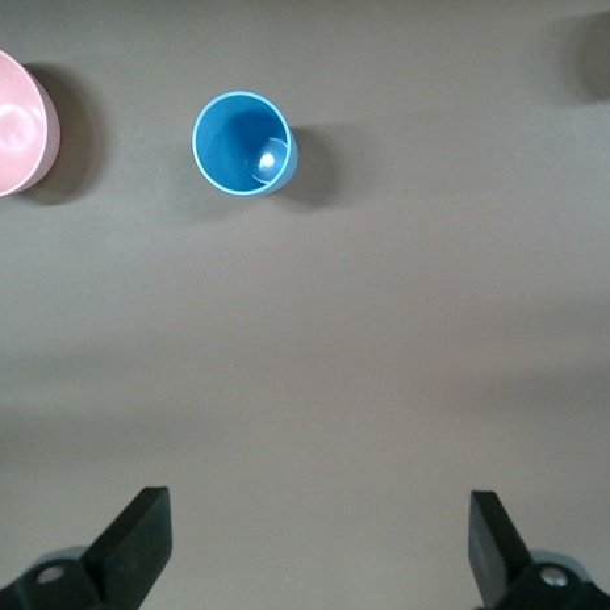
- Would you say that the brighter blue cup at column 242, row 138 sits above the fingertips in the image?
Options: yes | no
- yes
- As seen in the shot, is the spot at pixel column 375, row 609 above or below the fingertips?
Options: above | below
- below
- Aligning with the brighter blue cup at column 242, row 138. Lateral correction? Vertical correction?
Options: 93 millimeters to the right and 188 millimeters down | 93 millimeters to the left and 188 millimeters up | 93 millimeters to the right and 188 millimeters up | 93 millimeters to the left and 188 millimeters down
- 93 millimeters to the left and 188 millimeters up
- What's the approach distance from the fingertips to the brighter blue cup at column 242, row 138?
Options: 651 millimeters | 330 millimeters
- 330 millimeters
